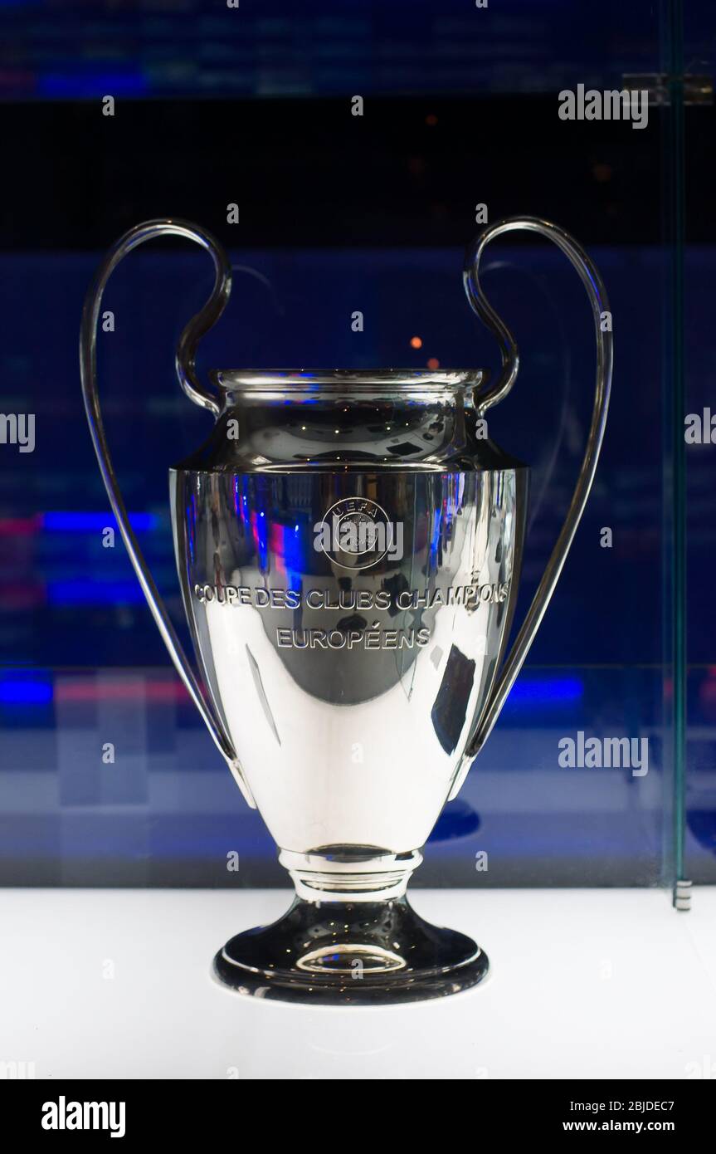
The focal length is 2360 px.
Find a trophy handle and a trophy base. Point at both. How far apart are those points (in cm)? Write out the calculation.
Trophy handle: pixel (587, 462), depth ≈ 226.9 cm
Trophy base: pixel (349, 957), depth ≈ 222.8 cm
Gap in the image plane ≈ 52.2 cm
Depth gap = 226.9 − 222.8 = 4.1 cm
Straight-line distance = √(gap in the image plane² + depth gap²) = √(52.2² + 4.1²) = 52.4 cm
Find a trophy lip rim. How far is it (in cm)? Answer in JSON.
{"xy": [347, 378], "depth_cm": 213.4}
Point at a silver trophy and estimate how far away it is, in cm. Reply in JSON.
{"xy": [352, 621], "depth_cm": 213.7}
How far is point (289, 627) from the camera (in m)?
2.15
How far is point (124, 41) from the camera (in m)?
2.48
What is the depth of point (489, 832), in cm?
256.5
